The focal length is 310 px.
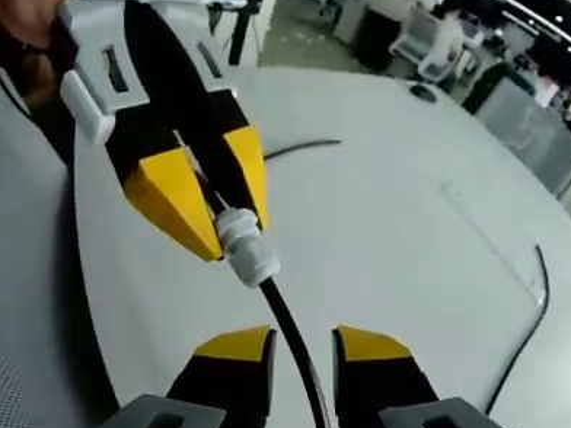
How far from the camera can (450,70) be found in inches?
98.05

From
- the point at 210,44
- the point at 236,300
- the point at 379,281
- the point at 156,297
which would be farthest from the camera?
the point at 379,281

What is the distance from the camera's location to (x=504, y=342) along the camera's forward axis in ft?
1.070

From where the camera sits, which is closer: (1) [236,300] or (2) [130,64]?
(2) [130,64]

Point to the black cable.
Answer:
[293, 344]

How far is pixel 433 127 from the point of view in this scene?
0.732 m

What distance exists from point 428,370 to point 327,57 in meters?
3.360

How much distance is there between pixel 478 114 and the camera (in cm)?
95.4

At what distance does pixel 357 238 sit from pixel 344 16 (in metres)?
4.066

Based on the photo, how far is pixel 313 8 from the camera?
386.1cm

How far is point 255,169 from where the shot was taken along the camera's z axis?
136 mm

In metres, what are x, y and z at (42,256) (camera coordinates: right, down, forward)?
(-0.240, 0.051, 0.235)

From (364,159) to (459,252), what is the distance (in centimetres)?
22.6

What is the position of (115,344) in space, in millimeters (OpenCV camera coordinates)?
(-145, 116, 220)

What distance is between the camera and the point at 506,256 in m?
0.454

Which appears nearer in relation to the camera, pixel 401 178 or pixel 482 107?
pixel 401 178

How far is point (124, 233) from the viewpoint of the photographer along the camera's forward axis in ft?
0.960

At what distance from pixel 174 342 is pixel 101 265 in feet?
0.342
